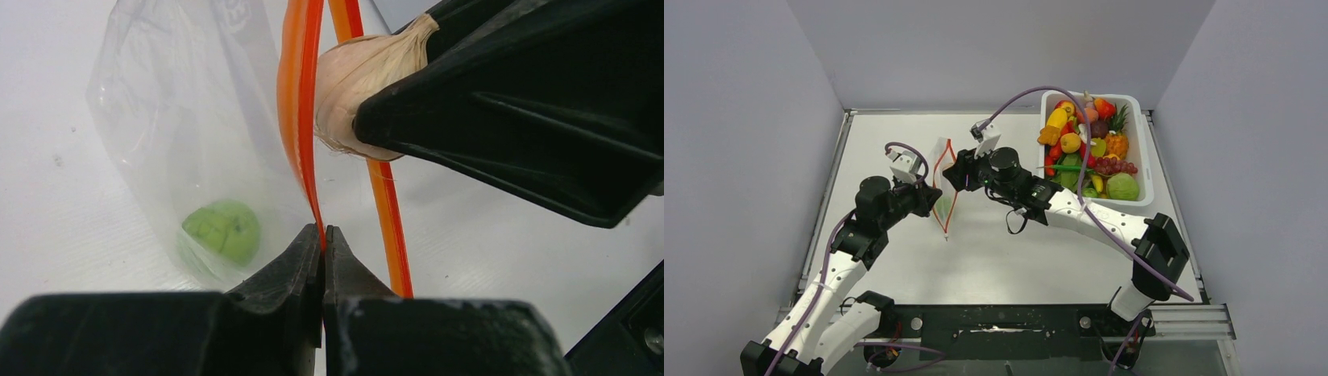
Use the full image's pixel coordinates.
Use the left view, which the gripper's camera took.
Question: Which is closer: the bag @ <176, 116>, the garlic @ <353, 76>?
Answer: The garlic

Question: Who's closer to the camera, the point at <215, 201> or the point at <521, 142>?
Answer: The point at <521, 142>

Question: How long would a straight line from the point at <629, 225> to the garlic @ <353, 76> be?
Answer: 565 mm

Question: How far does the camera sit from the point at <613, 77>?
Answer: 87 mm

Question: Say which is more distant from the camera: the point at <629, 225> or the point at <83, 122>.
Answer: The point at <629, 225>

Question: how far behind the point at <584, 122>, depth-wise, is the point at <172, 262>?
Answer: 234 mm

